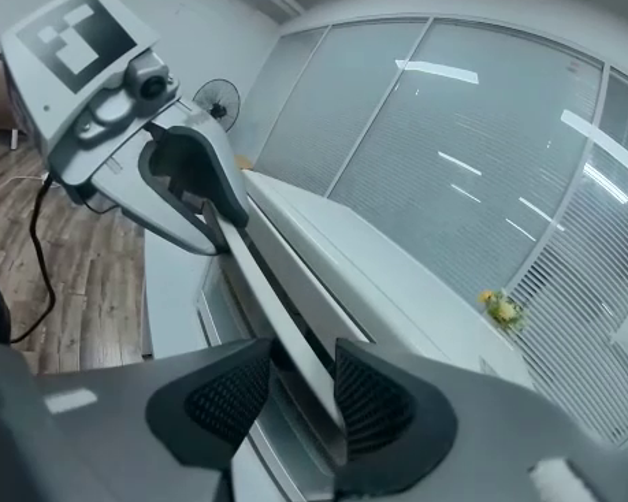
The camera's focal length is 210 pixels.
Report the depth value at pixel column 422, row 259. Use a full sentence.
Measured from the camera, pixel column 422, row 259 is 36.5 inches away.
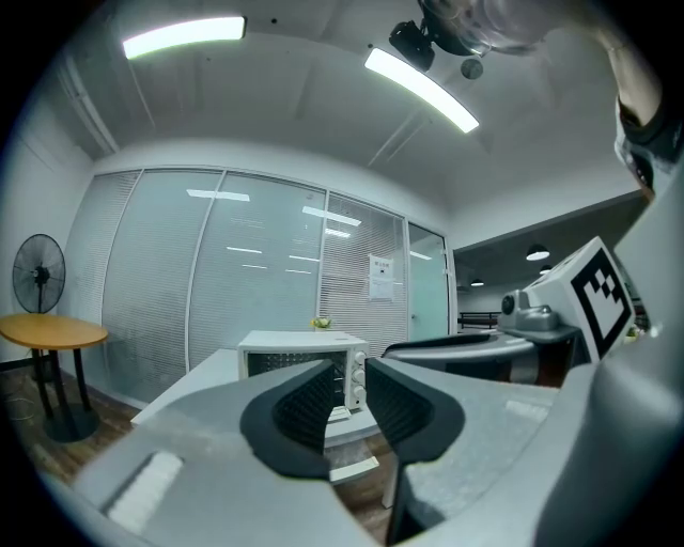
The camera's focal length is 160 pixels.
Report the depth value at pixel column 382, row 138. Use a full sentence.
Measured from the camera, pixel column 382, row 138 is 72.2 inches away.
